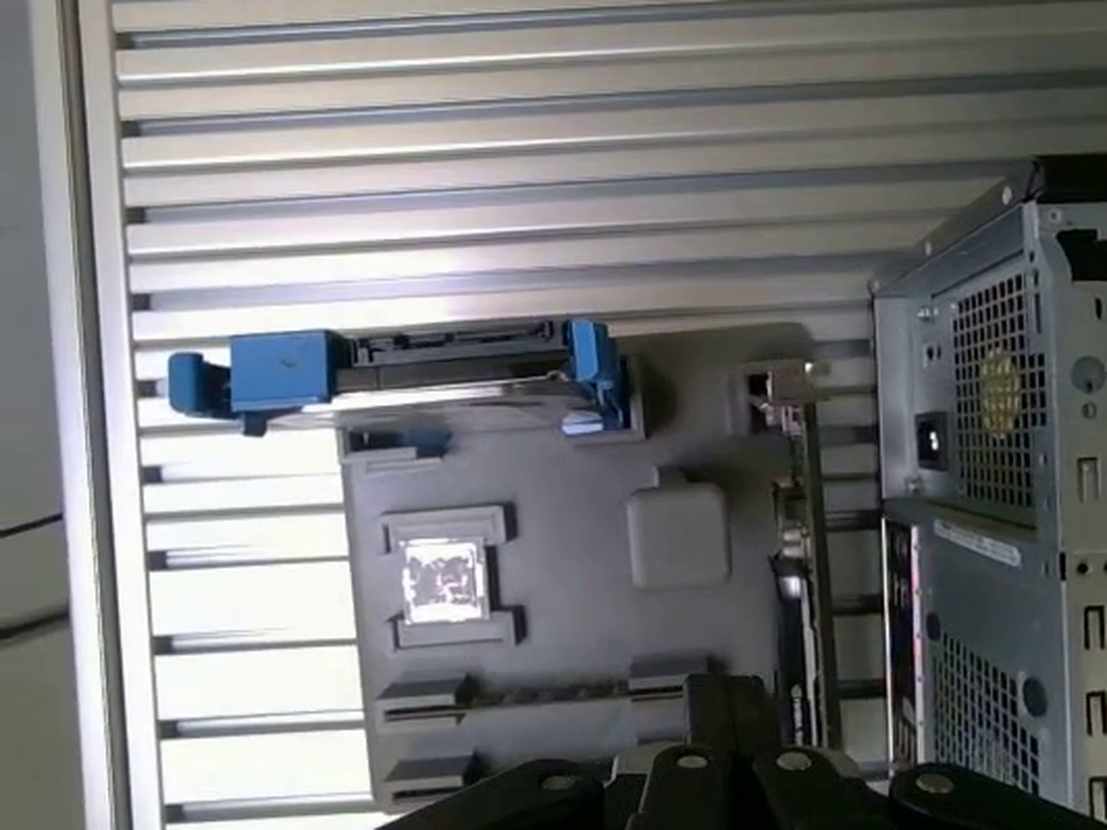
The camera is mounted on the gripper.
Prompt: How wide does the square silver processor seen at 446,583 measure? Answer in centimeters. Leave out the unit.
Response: 3.7

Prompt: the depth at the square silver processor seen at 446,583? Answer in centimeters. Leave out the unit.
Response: 35.9

